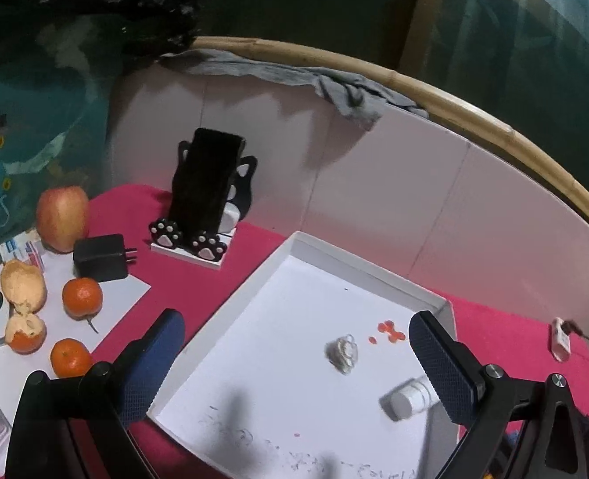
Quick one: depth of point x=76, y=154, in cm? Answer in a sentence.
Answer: The distance from the camera to point x=76, y=154 is 30.6 centimetres.
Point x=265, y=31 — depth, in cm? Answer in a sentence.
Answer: From where the picture was taken, point x=265, y=31 is about 45.7 centimetres away.
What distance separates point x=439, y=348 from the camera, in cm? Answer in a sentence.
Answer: Seen from the camera, point x=439, y=348 lies at a depth of 8.2 centimetres.
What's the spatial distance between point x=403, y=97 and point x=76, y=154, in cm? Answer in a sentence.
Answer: Taking depth into account, point x=403, y=97 and point x=76, y=154 are 50.2 centimetres apart.
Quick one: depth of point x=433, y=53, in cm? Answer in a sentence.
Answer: The camera is separated from point x=433, y=53 by 41.2 centimetres.
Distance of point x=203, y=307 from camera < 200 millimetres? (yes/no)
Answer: no
